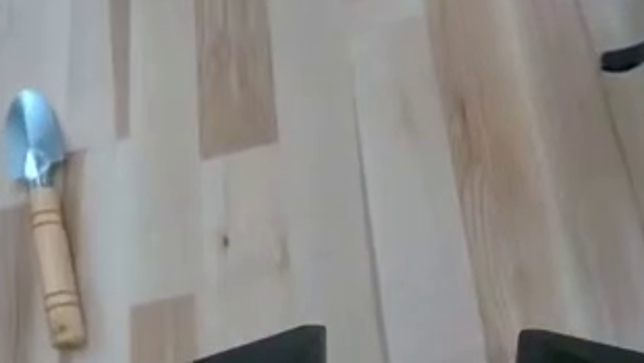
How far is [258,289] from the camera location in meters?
0.339

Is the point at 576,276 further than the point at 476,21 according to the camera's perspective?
No

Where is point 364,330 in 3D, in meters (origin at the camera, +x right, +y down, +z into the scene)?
(0.020, 0.071, 0.314)

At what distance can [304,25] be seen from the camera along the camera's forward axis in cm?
39.1

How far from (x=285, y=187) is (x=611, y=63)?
17.9 cm

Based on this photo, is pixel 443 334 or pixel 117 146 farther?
pixel 117 146

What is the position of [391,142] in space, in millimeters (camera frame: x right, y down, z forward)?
(36, -20, 347)

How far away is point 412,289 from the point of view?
0.314 meters

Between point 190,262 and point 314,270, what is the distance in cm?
6.9

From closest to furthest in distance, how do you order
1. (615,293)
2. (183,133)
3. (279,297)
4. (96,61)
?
(615,293) < (279,297) < (183,133) < (96,61)

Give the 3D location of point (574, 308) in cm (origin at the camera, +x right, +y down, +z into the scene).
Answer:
(11.1, 5.6, 28.9)

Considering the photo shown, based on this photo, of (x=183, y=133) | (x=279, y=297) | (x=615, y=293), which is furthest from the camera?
(x=183, y=133)

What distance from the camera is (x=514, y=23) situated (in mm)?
351

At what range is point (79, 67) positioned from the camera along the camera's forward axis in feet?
1.420

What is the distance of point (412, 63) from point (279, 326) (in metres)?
0.153

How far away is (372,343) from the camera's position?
1.019 ft

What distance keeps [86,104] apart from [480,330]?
0.270 meters

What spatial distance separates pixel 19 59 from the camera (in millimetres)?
452

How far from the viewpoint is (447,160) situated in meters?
0.334

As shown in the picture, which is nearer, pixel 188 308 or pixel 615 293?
pixel 615 293

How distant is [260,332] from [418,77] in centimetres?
15.3

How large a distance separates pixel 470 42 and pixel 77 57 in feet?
0.795

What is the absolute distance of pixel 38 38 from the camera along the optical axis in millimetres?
454
